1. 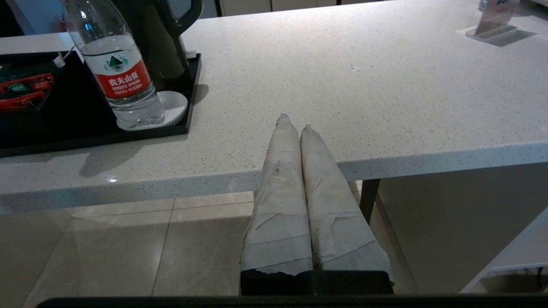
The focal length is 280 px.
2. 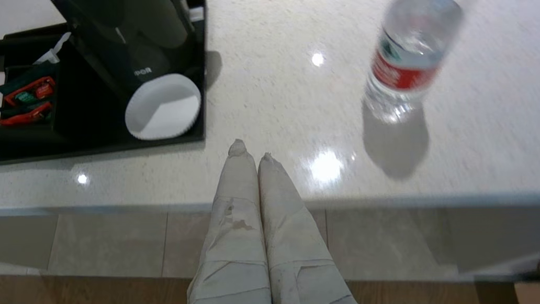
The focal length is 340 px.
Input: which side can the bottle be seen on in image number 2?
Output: right
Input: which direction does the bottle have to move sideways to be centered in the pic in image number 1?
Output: right
